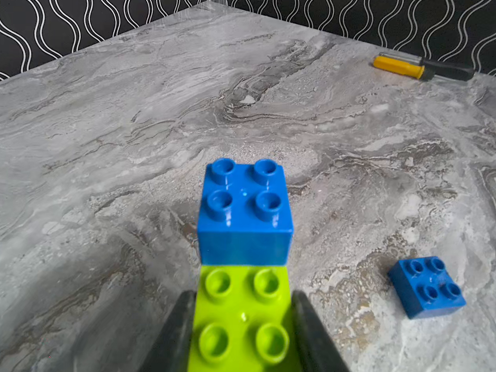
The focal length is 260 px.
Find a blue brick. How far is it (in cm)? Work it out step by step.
Location: (244, 227)
Edges: (199, 211), (290, 212)
Size in the image = √((290 - 199)² + (212 - 211)²) = 91 px
Real size ≈ 3.1 cm
Distance from the camera = focal length · real size / size in the image = 260 · 3.1 / 91 = 8.9 cm
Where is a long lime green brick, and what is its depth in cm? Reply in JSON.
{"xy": [244, 366], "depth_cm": 6.9}
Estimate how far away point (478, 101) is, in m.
0.386
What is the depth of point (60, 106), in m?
0.336
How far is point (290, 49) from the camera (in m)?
0.486
